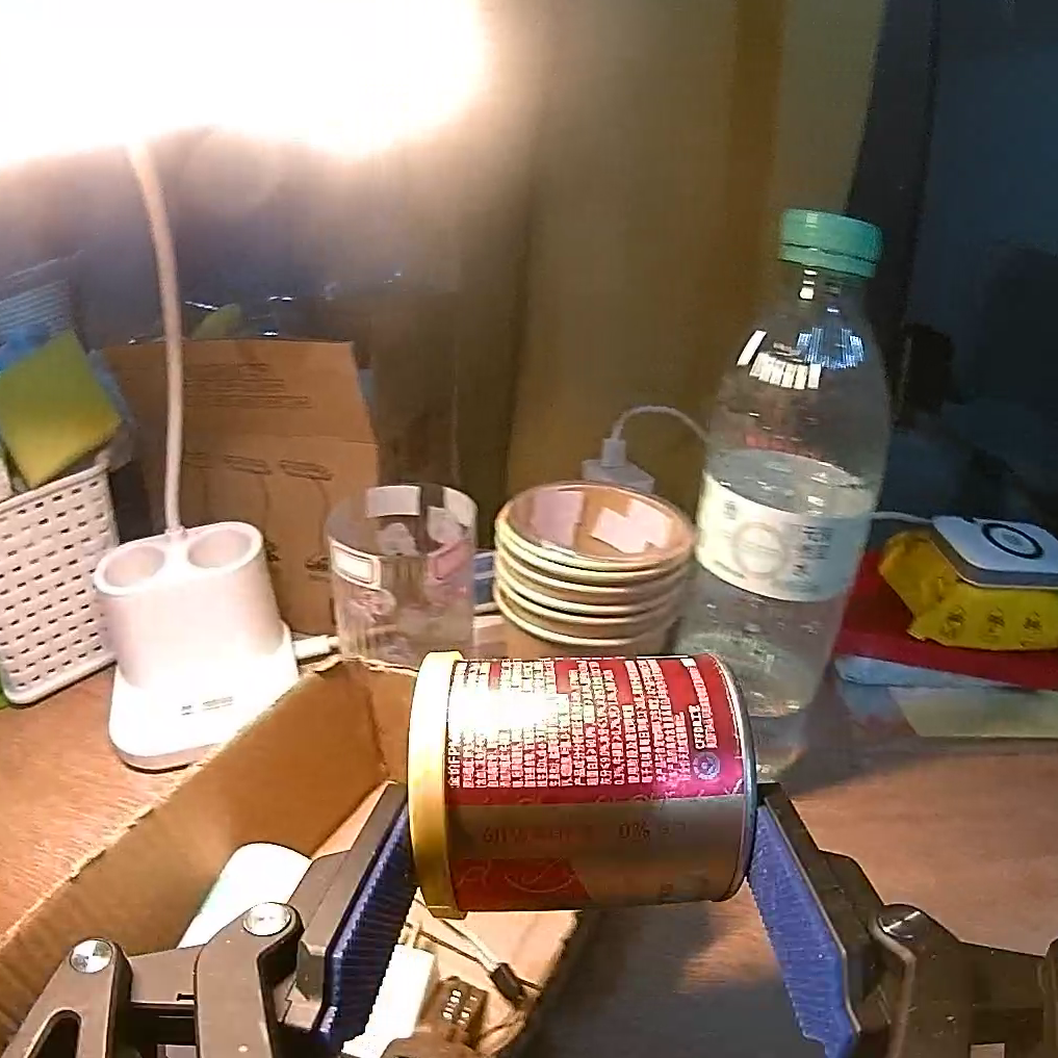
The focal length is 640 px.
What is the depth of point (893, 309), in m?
0.398
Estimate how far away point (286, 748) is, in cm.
20.7
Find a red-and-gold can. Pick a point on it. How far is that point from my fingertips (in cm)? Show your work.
Where the fingertips would meet: at (589, 798), depth ≈ 12.9 cm
Red-and-gold can: at (560, 782), depth ≈ 10.4 cm
Forward = object depth − fingertip depth = 10.4 − 12.9 = -2.5 cm
Right of the fingertips ≈ -0.5 cm
Down from the fingertips ≈ -1.0 cm
Distance = √(forward² + right² + down²) = √((-2.5)² + (-0.5)² + (-1.0)²) = 2.7 cm
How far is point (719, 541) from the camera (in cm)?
21.5
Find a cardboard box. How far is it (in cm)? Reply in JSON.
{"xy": [277, 426], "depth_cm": 26.8}
